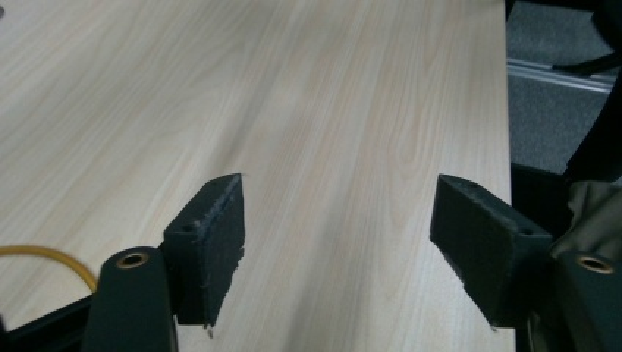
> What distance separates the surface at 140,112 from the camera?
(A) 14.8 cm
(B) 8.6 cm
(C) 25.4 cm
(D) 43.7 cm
C
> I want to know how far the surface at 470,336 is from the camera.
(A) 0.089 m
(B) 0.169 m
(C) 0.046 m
B
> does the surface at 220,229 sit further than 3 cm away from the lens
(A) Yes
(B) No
A
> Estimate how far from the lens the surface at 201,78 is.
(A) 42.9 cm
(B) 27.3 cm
B
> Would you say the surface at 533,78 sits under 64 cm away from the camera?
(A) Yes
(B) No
B
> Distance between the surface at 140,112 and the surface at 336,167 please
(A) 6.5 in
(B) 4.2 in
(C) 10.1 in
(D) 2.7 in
A
